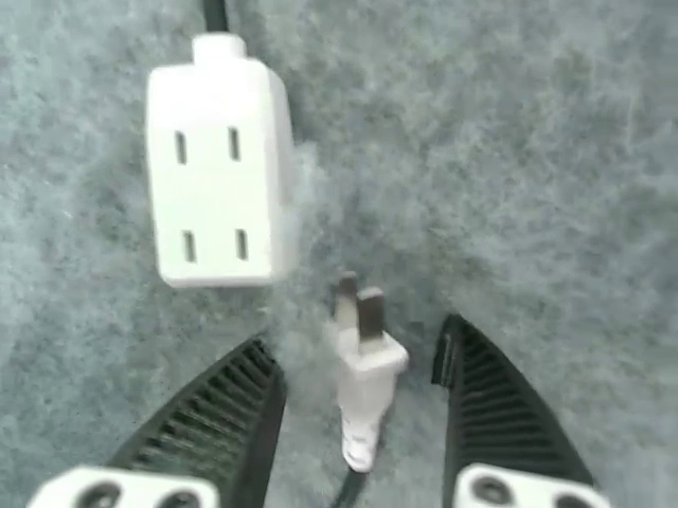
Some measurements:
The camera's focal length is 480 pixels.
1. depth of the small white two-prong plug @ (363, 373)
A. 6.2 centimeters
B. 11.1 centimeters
B.
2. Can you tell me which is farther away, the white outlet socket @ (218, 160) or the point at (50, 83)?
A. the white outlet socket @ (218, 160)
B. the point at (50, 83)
B.
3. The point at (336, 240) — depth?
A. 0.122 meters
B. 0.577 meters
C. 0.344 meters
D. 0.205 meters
A.
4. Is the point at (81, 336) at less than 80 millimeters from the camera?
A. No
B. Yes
A.
